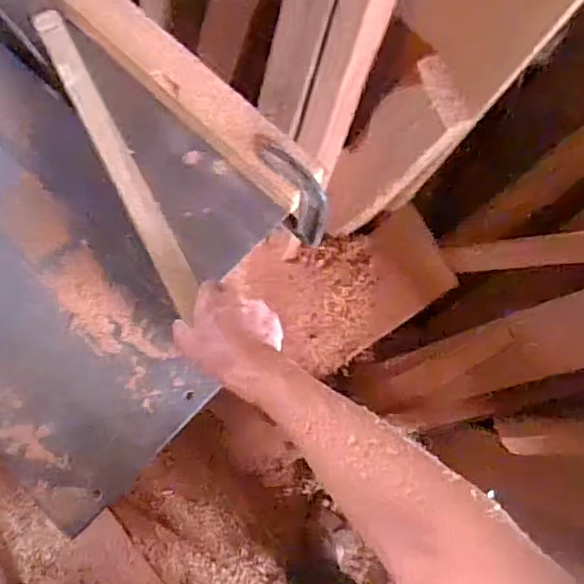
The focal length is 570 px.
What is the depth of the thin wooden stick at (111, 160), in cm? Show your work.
Edge pixels: (44, 11), (193, 307)
Physical size ≈ 37.1 cm
Size in pixels = √((193 - 44)² + (307 - 11)²) = 331 px
Depth = focal length · physical size / size in pixels = 570 · 37.1 / 331 = 63.9 cm
